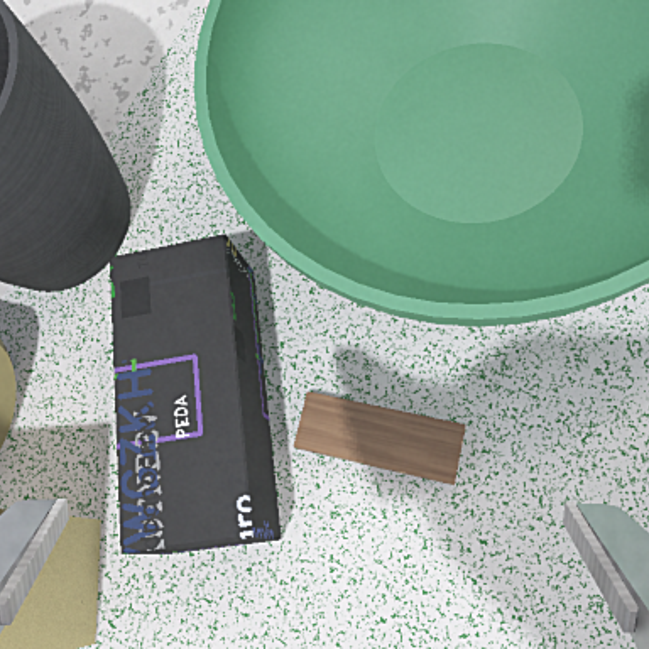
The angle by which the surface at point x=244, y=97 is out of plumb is 31 degrees.
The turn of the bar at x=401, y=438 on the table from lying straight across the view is 14 degrees.
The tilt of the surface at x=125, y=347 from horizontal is 0 degrees.
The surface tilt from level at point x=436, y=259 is 34 degrees.
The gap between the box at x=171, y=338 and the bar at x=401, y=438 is 1 centimeter.
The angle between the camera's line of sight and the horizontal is 70 degrees.
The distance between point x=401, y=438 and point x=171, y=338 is 9 centimeters.
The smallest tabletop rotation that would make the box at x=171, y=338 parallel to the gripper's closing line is 83 degrees.
